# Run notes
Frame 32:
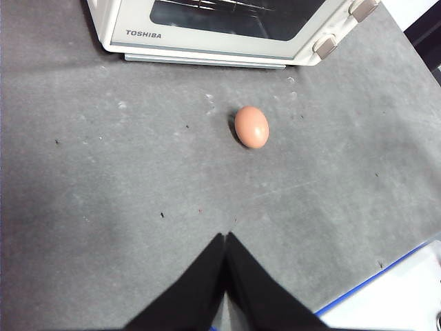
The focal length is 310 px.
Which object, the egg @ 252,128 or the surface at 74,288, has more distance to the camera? egg @ 252,128
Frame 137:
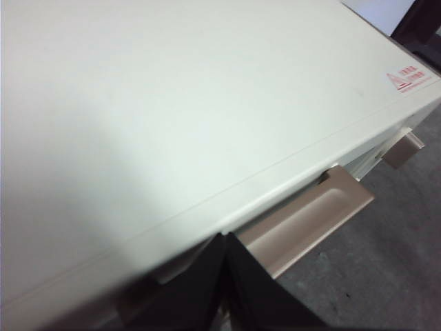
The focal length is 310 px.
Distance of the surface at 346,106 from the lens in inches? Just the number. 7.5
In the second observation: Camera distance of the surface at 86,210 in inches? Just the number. 4.5
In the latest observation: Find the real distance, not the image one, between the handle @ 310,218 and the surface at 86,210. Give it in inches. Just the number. 3.9
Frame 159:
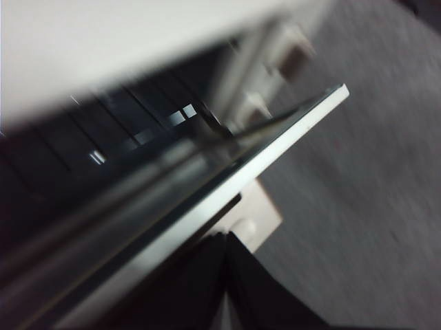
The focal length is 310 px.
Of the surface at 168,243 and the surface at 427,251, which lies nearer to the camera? surface at 168,243
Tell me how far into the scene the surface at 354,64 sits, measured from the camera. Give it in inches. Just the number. 19.8
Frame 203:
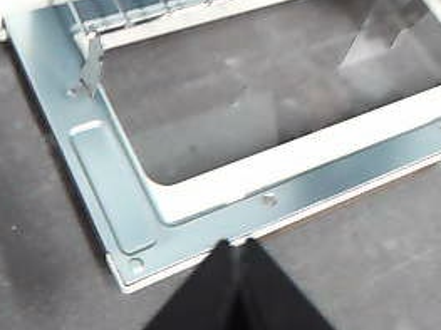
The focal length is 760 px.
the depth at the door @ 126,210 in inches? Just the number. 14.3
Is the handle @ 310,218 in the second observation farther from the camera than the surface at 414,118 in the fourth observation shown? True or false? false
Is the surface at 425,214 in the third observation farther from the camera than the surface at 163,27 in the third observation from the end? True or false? true
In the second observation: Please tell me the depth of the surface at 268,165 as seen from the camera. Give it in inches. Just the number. 5.8
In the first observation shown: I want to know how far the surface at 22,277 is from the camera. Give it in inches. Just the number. 9.7
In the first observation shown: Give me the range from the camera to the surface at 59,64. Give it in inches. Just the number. 13.6
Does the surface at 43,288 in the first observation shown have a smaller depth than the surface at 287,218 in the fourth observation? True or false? true
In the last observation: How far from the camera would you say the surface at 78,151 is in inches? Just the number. 14.7
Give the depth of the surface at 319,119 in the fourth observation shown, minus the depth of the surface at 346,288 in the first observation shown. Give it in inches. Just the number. 2.9
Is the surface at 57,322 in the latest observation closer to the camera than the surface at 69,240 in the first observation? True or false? false
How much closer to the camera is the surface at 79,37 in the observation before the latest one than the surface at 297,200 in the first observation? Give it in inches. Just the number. 12.3
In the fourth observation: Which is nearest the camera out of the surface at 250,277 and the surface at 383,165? surface at 250,277
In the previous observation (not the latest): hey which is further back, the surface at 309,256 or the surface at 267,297 surface at 309,256
